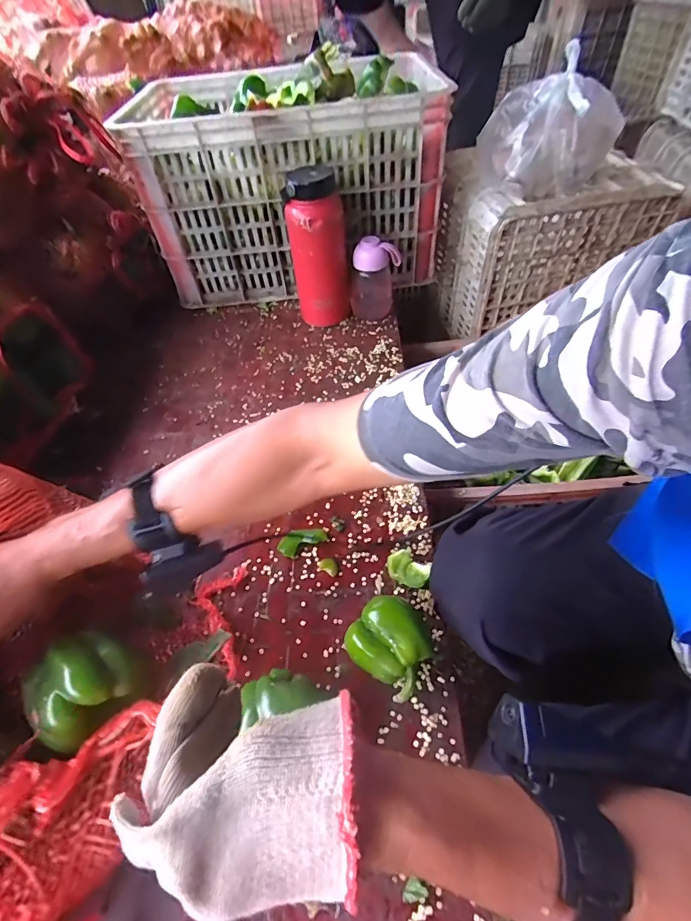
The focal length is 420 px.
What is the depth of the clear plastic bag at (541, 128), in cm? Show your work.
Endpoints: (488, 179), (602, 84)
True span: about 22.7 cm
Span in the image = sqrt((602 - 488)^2 + (179 - 84)^2) = 148 px
Distance = focal length * true span / span in the image = 420 * 22.7 / 148 = 64.4 cm
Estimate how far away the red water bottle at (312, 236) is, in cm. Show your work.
Endpoints: (305, 166), (333, 325)
True span: about 26.2 cm
Span in the image = sqrt((333 - 305)^2 + (325 - 166)^2) = 161 px
Distance = focal length * true span / span in the image = 420 * 26.2 / 161 = 68.3 cm
